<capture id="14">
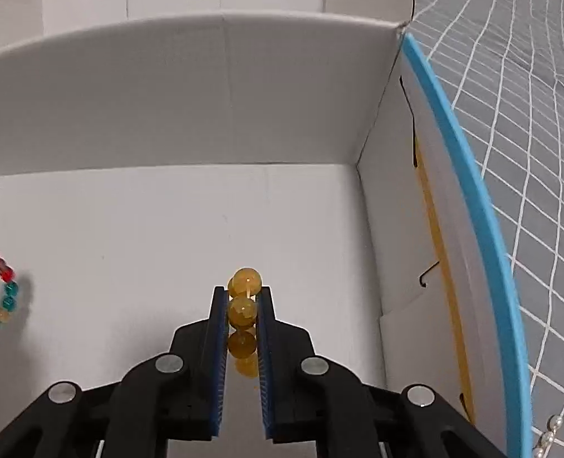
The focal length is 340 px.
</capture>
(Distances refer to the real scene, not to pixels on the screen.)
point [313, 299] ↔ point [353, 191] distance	0.08m.
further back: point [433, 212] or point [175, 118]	Point [175, 118].
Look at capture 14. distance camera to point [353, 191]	0.24m.
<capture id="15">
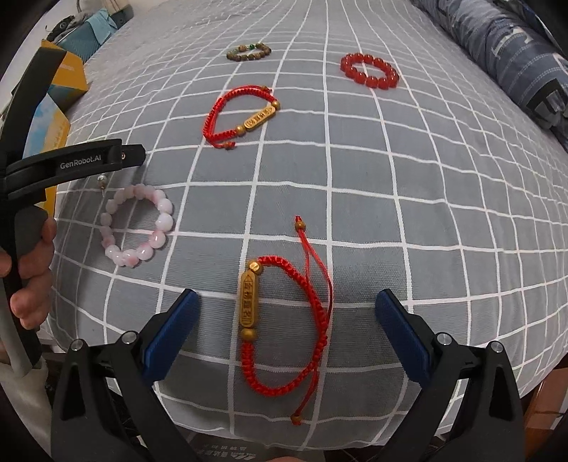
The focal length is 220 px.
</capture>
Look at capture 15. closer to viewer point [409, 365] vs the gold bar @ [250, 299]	Point [409, 365].
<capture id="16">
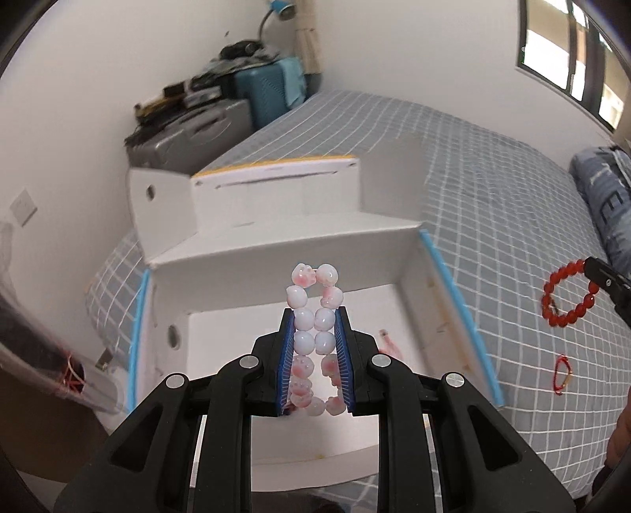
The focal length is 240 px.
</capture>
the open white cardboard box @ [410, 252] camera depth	0.30m.
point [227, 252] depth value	0.25m.
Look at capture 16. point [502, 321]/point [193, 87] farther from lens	Point [193, 87].
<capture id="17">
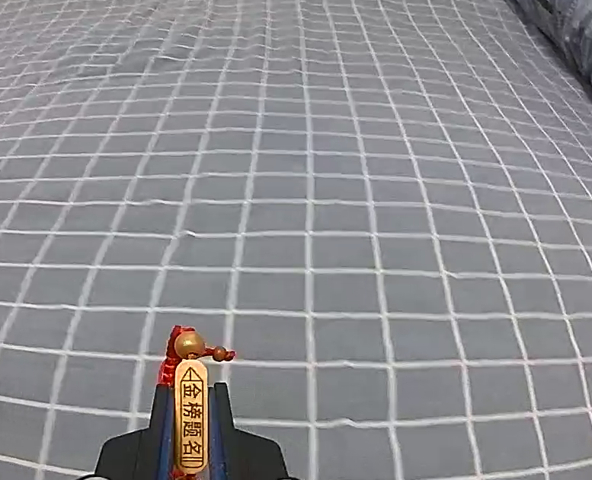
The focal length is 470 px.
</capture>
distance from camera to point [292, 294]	0.31m.
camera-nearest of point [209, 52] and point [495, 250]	Point [495, 250].
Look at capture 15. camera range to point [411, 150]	0.15m.
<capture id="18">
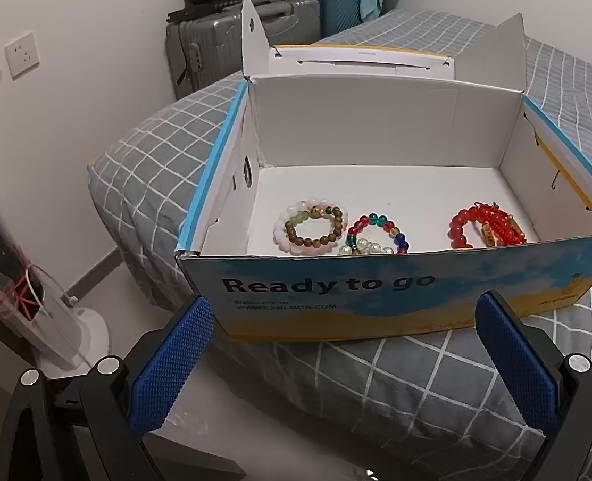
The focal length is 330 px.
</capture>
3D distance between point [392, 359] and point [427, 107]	0.27m.
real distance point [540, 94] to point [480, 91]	0.56m.
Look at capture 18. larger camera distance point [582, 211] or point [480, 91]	Point [480, 91].
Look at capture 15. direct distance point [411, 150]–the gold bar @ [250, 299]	0.16m.
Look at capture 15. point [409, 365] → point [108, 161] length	0.18m.
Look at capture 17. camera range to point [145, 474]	0.07m.
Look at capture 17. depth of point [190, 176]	0.39m.
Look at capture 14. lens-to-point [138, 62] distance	0.16m.
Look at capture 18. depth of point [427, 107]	0.33m.
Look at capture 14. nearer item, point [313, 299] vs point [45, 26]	Point [313, 299].
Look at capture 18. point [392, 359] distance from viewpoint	0.25m.
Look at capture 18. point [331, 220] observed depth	0.33m.
